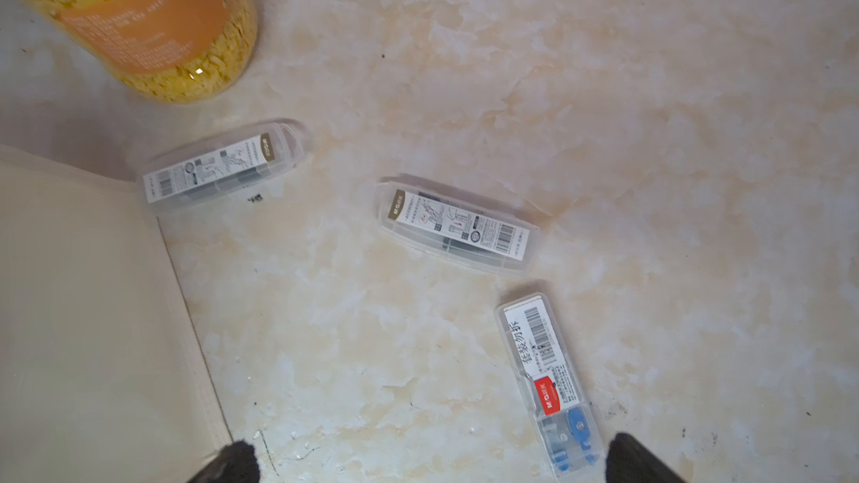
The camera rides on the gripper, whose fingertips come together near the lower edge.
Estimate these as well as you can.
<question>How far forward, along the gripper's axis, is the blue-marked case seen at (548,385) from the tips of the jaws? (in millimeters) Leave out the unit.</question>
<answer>140</answer>
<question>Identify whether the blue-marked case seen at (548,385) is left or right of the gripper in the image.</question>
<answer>right</answer>
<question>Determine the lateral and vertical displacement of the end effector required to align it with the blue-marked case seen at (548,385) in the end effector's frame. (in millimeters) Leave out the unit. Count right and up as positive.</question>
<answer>(85, -113)</answer>
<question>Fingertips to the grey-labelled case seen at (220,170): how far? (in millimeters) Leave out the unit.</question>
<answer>306</answer>
